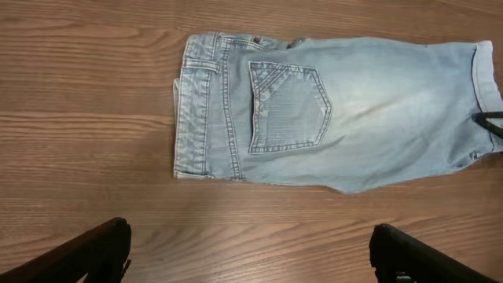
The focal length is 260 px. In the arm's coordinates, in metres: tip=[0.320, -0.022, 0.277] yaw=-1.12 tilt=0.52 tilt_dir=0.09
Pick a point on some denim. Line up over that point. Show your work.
Denim: at (339, 114)
Going straight down, the gripper lands at: (214, 172)
Offset right in the picture ≈ 0.190 m
Offset up in the picture ≈ 0.087 m
Picture right, in the arm's axes = (cos(yaw), sin(yaw)) = (cos(-1.12), sin(-1.12)) = (0.436, -0.900)
Picture up, in the arm's axes = (-sin(yaw), cos(yaw)) = (0.900, 0.436)
Move = offset right × picture right + offset up × picture up = 0.190 × (0.436, -0.900) + 0.087 × (0.900, 0.436) = (0.161, -0.133) m
New position = tip + move = (0.320, -0.022) + (0.161, -0.133) = (0.481, -0.155) m
Distance to move = √(0.161² + (-0.133)²) = 0.209 m
Lined up already (within 0.02 m)? 0.209 ≥ 0.02, so no
